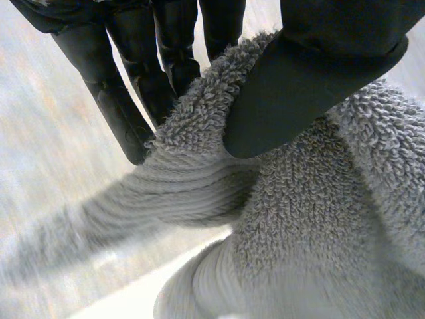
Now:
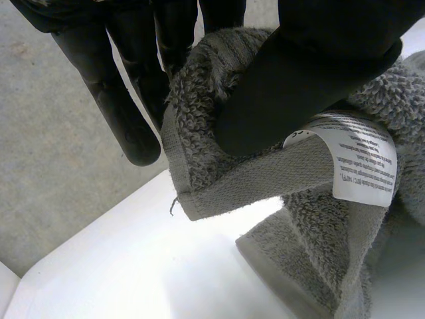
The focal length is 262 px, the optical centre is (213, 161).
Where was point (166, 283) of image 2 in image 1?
out of view
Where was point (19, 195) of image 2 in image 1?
[41, 258]
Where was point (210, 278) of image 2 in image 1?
out of view
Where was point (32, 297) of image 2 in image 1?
out of view
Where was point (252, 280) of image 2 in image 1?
out of view
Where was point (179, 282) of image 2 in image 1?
out of view
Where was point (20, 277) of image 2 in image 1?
out of view
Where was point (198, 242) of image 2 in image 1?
out of view
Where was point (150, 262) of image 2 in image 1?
out of view
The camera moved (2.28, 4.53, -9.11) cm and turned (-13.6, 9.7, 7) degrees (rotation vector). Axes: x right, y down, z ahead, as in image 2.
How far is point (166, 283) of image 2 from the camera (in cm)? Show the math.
In image 1: out of view, so can't triangulate
Depth by eye ~ 42.2 cm
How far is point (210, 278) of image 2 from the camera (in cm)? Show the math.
In image 1: out of view, so can't triangulate
Depth by eye ~ 39.3 cm
